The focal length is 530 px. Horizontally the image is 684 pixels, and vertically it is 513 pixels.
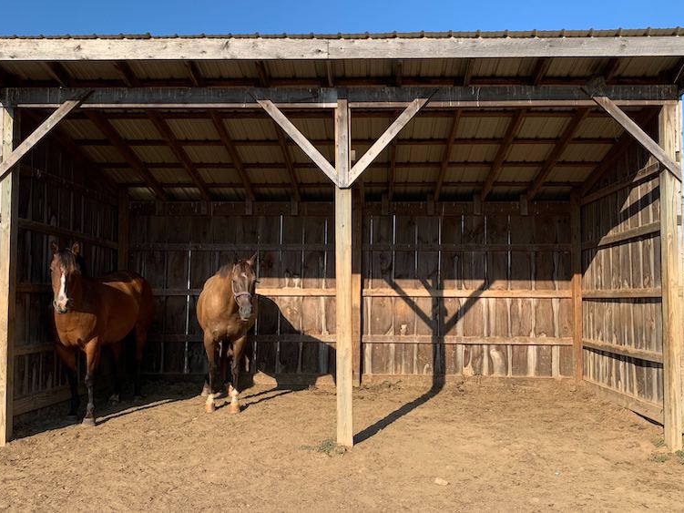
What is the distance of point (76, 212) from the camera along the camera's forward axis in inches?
281

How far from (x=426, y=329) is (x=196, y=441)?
13.7 feet

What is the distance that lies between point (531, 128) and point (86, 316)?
570cm

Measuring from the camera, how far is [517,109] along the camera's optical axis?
6.09 m

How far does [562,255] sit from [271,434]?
5349 mm

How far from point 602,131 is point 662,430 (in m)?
3.52

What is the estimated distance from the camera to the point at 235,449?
17.0ft

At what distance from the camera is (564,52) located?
4.96 meters

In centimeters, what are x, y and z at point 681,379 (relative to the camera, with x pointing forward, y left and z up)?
(517, -328, -119)

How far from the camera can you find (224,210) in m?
8.74

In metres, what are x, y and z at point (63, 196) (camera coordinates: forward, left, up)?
(6.78, 3.55, 0.76)

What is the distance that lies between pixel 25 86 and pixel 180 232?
352 centimetres

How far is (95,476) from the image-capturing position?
14.5 feet

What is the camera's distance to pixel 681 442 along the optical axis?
509cm

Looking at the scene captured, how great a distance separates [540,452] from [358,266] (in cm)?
411

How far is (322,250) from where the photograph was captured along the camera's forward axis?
8.61 m

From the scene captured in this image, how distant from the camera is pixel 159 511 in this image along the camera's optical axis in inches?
146

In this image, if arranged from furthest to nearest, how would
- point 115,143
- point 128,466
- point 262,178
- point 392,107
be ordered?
point 262,178 → point 115,143 → point 392,107 → point 128,466

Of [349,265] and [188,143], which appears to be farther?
[188,143]

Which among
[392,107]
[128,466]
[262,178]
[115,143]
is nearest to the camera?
[128,466]

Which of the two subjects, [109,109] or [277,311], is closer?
[109,109]

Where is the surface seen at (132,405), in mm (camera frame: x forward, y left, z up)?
(6930, 2721, -1941)

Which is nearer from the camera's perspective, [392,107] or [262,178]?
[392,107]
